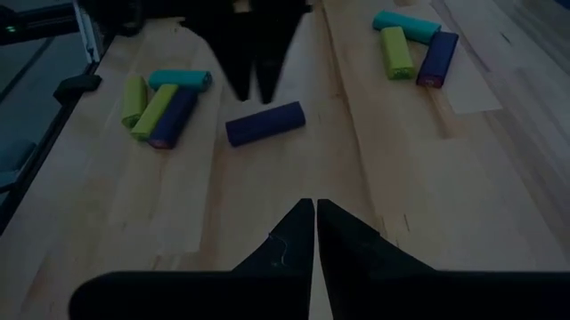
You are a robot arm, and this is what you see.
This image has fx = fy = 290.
Relative to the TCP, is the green block at (141, 132) off to the right? Answer: no
Relative to the TCP, is the lime-green rectangular bar block at (135, 101) off to the right? Answer: no
Question for the scene: gripper goes 30 centimetres ahead in its facing direction — is the green block at (141, 132) still beyond it? Answer: no
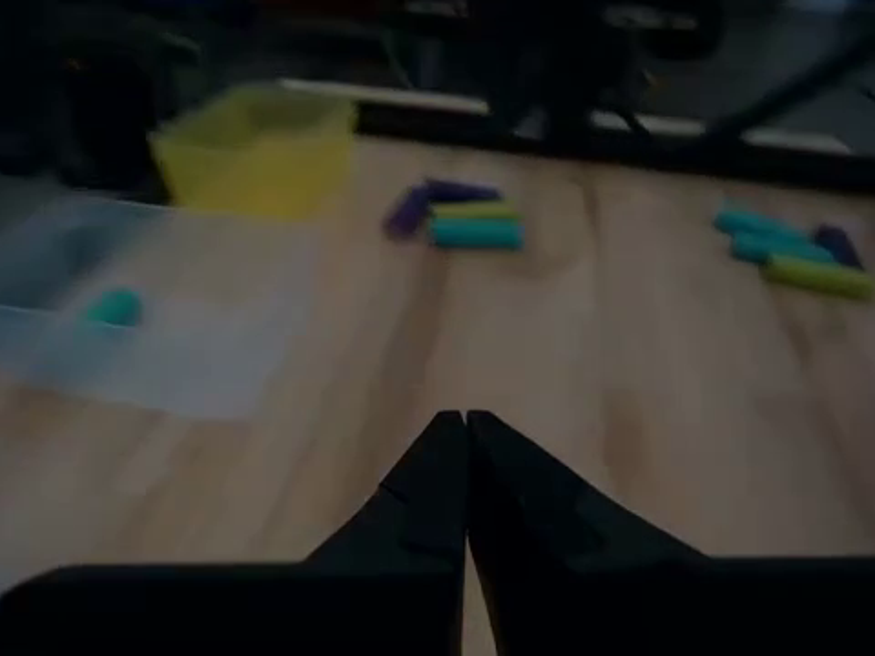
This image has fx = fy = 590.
Relative to the TCP, is the purple block at (401, 225) off to the right? Answer: no
Question for the scene: gripper goes 28 centimetres ahead in its facing direction — is the purple block at (401, 225) still beyond it? Answer: yes
